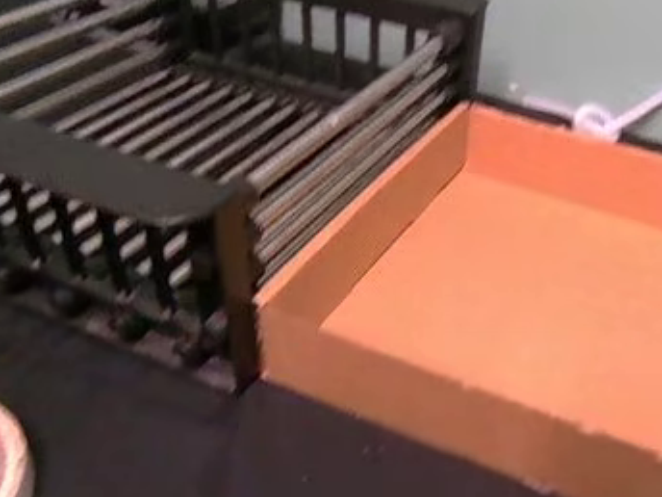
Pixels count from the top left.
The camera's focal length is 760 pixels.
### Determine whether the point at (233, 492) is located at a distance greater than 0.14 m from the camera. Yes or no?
Yes.

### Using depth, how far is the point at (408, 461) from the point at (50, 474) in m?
0.124 m.

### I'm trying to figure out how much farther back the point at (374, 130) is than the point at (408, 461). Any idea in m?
0.091 m.

